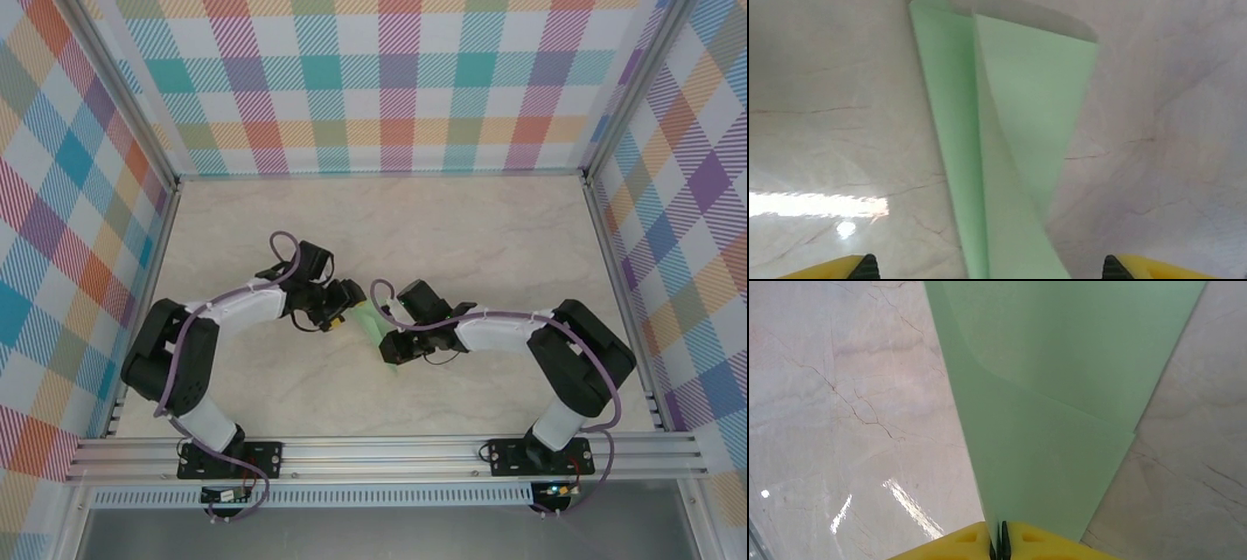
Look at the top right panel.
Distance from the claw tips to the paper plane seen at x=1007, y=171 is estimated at 7 centimetres.
